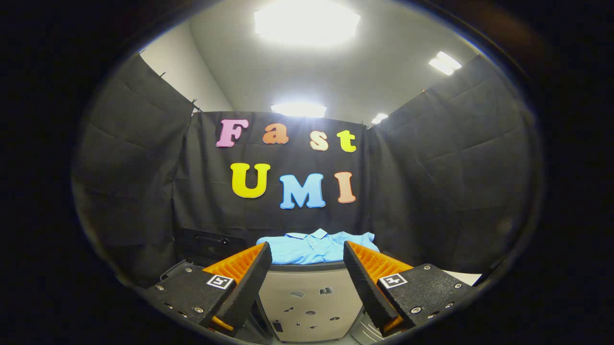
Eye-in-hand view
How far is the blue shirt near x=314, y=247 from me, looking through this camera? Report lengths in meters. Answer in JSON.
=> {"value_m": 0.484}
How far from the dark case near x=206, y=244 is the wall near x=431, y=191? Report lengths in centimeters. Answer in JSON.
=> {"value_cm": 119.8}
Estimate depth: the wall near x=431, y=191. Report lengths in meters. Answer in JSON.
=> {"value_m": 0.711}
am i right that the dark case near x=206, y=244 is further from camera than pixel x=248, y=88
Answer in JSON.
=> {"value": false}
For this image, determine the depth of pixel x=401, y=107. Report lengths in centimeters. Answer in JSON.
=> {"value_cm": 100.8}
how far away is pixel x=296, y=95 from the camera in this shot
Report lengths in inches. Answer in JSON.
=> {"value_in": 95.2}
